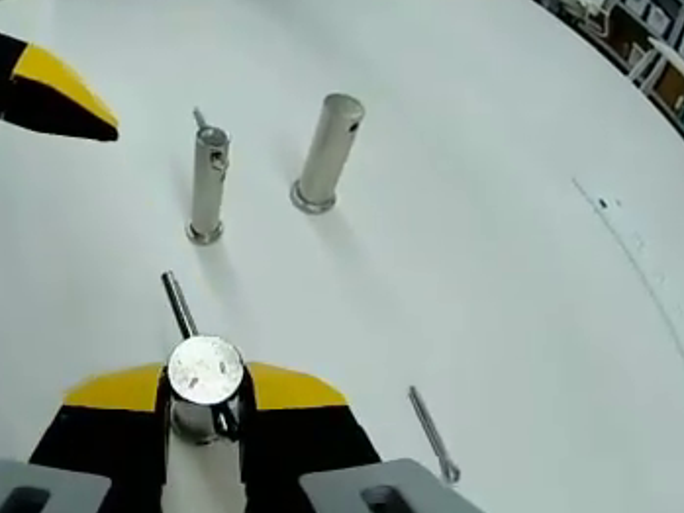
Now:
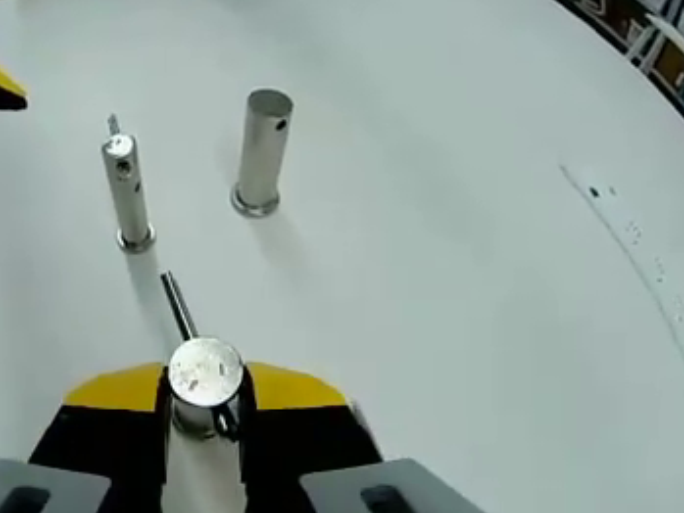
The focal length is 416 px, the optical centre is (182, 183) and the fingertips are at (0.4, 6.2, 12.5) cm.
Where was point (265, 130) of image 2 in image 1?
[338, 131]
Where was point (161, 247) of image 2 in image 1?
[228, 240]
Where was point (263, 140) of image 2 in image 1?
[333, 141]
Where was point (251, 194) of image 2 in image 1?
[312, 192]
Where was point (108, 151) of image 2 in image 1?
[200, 141]
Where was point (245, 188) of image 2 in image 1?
[307, 186]
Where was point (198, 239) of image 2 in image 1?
[264, 234]
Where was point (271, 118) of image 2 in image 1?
[345, 120]
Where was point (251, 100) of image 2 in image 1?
[327, 103]
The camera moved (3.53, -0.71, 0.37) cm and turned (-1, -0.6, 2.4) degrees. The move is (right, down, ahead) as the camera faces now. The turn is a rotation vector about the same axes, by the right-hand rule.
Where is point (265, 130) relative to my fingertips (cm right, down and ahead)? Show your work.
Same point in image 1: (338, 131)
Lens distortion: too large to triangulate
Depth by eye: about 17.3 cm
Right of the camera = (x - centre x) * depth / focal length = (265 - 182) * 17.3 / 416 = 3.5 cm
Down from the camera = (y - centre y) * depth / focal length = (130 - 183) * 17.3 / 416 = -2.2 cm
From the fingertips = (right, down, depth) - fingertips = (3.5, -2.2, 17.3) - (0.4, 6.2, 12.5) = (3.1, -8.4, 4.8) cm
Would the fingertips close on that exact spot? no
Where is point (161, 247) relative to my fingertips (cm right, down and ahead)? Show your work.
Same point in image 1: (228, 240)
Lens distortion: small
With the camera's turn undone = (228, 240) rotated by (1, 0.6, -2.4) degrees = (235, 231)
Disparity in x = 235 - 161 = 74 px
Pixels from centre = 235 - 182 = 53 px
Depth = (focal length * move right - pixels from centre * move ahead) / disparity = (416 * 3.53 - 53 * 0.37) / 74 = (1468.48 - 19.61) / 74 = 1448.87 / 74 = 19.6 cm
Right of the camera = (x - centre x) * depth / focal length = (161 - 182) * 19.6 / 416 = -1.0 cm
Down from the camera = (y - centre y) * depth / focal length = (247 - 183) * 19.6 / 416 = 3.0 cm
From the fingertips = (right, down, depth) - fingertips = (-1.0, 3.0, 19.6) - (0.4, 6.2, 12.5) = (-1.4, -3.2, 7.1) cm
Would the fingertips close on that exact spot? no
